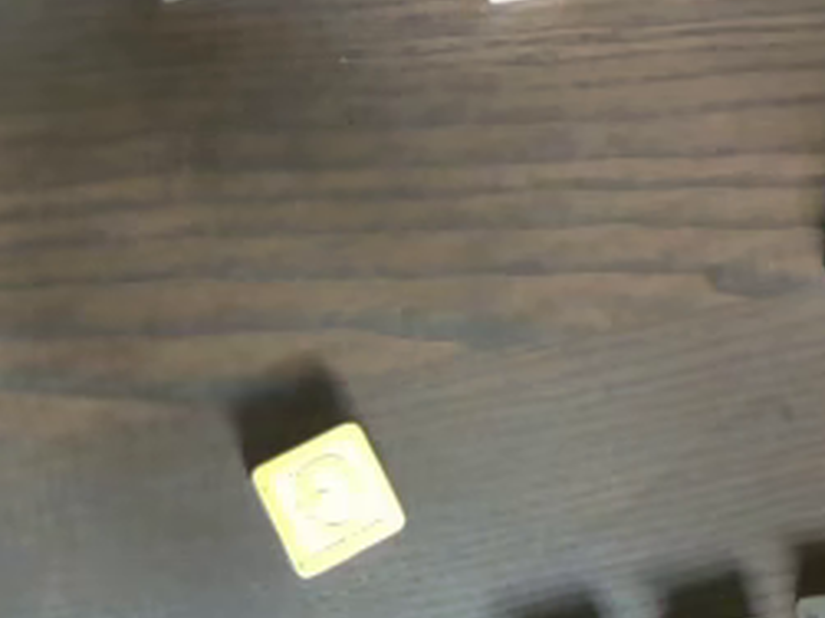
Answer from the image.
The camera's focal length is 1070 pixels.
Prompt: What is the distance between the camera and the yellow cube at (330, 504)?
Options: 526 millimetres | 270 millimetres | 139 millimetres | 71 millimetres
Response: 270 millimetres

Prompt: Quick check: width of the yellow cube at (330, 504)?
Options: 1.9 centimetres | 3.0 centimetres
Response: 3.0 centimetres

